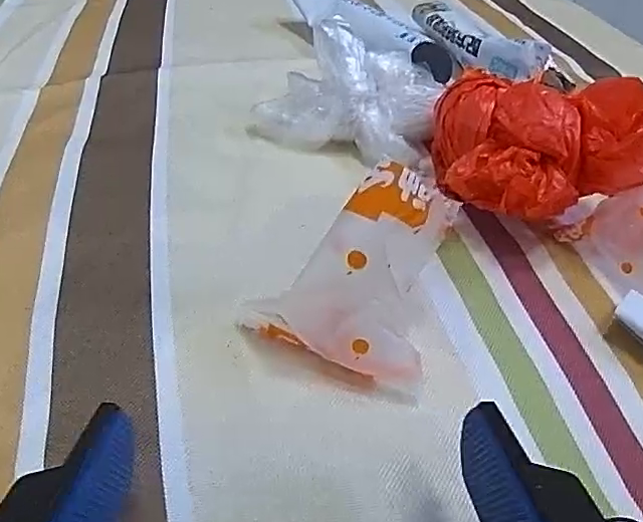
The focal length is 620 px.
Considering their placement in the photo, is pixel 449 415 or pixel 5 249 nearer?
pixel 449 415

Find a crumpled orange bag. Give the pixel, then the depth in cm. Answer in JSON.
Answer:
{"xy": [540, 145], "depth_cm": 19.4}

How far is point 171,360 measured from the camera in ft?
0.546

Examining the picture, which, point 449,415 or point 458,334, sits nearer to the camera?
point 449,415

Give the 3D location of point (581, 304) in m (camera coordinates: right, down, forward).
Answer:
(0.086, 0.014, 0.194)

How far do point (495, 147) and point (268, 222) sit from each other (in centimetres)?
8.2

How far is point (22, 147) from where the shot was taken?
0.245 m

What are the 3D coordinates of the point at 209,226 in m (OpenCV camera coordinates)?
(-0.039, -0.012, 0.212)

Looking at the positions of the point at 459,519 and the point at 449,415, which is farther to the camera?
the point at 449,415

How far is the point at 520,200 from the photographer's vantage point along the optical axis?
195 mm

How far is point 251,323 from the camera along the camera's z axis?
17.9 centimetres

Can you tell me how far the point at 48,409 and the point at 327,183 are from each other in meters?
0.133

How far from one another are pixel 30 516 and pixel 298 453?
0.078 m

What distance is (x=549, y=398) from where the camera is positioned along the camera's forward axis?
0.164 metres

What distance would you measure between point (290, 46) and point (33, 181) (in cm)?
17.5

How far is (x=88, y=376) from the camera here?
15.9cm

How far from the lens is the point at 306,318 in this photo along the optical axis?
15.8 centimetres

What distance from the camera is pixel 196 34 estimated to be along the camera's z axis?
35.1 cm
